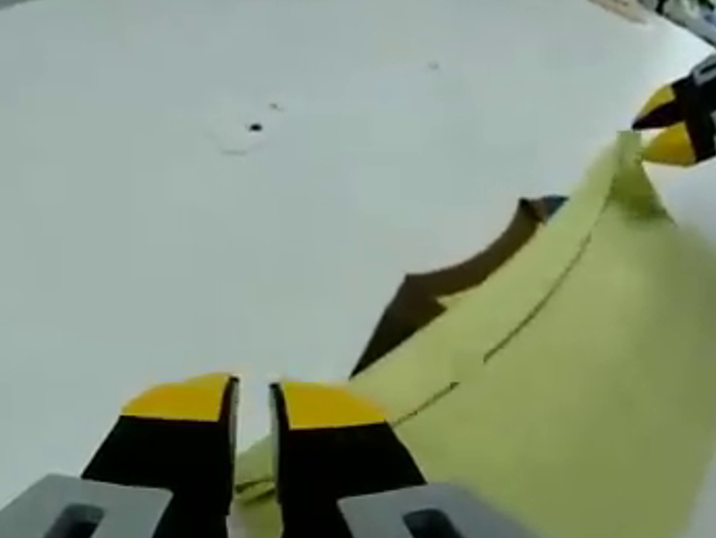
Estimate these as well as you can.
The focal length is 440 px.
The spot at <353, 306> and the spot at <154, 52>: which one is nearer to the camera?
spot at <353, 306>

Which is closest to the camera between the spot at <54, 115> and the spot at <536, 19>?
spot at <54, 115>

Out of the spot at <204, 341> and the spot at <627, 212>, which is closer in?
spot at <204, 341>

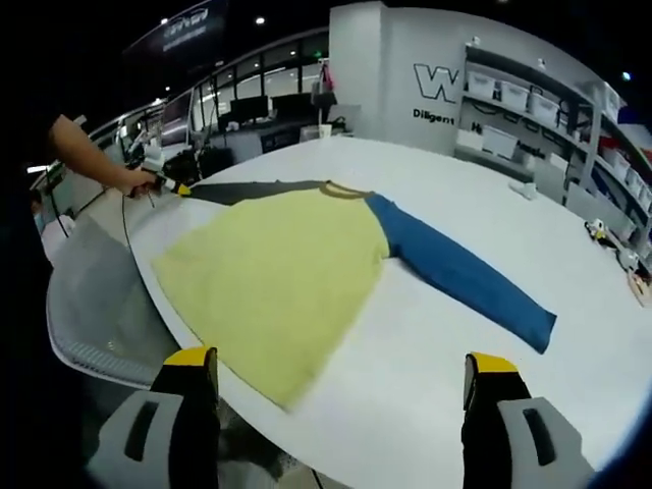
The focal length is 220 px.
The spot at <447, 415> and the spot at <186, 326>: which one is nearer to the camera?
spot at <447, 415>

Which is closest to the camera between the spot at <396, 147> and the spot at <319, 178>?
spot at <319, 178>

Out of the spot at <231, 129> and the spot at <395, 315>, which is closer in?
spot at <395, 315>

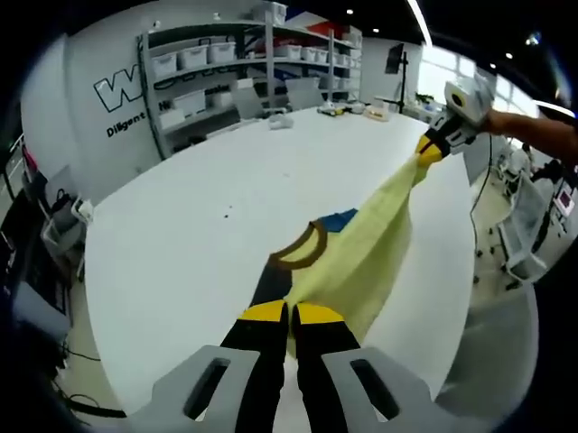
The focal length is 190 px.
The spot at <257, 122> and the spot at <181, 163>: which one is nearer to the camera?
spot at <181, 163>

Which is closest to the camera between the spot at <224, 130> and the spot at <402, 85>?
spot at <224, 130>

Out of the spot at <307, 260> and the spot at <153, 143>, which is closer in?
spot at <307, 260>

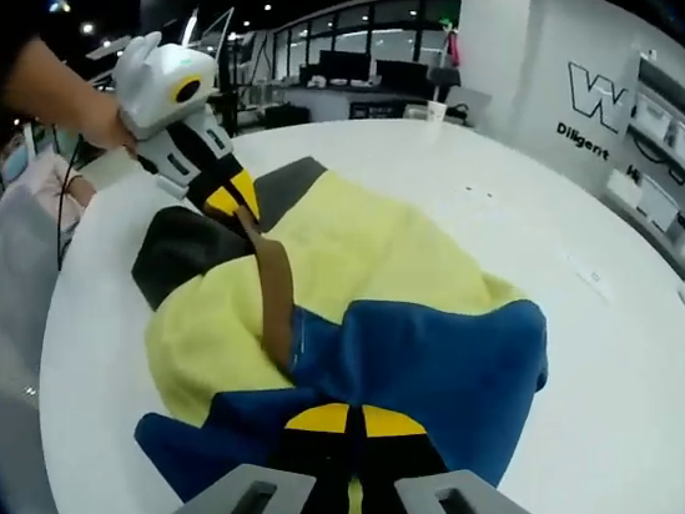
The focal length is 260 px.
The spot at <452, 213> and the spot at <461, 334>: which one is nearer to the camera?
spot at <461, 334>

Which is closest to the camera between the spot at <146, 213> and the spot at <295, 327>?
spot at <295, 327>

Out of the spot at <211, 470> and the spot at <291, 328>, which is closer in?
spot at <211, 470>

